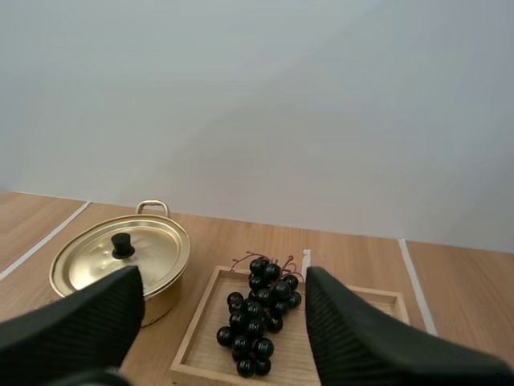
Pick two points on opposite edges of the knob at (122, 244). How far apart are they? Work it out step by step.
Real size ≈ 3.1 cm
Edges: (121, 233), (124, 258)
Size in pixels = √((124 − 121)² + (258 − 233)²) = 25 px
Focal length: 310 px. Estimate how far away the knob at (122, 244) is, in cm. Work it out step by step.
Depth = focal length × real size / size in pixels = 310 × 3.1 / 25 = 38.4 cm
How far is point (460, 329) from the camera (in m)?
0.39
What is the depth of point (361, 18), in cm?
38.7
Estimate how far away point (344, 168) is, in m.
0.50
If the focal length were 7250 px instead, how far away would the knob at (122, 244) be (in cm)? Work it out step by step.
Depth = focal length × real size / size in pixels = 7250 × 3.1 / 25 = 899.0 cm
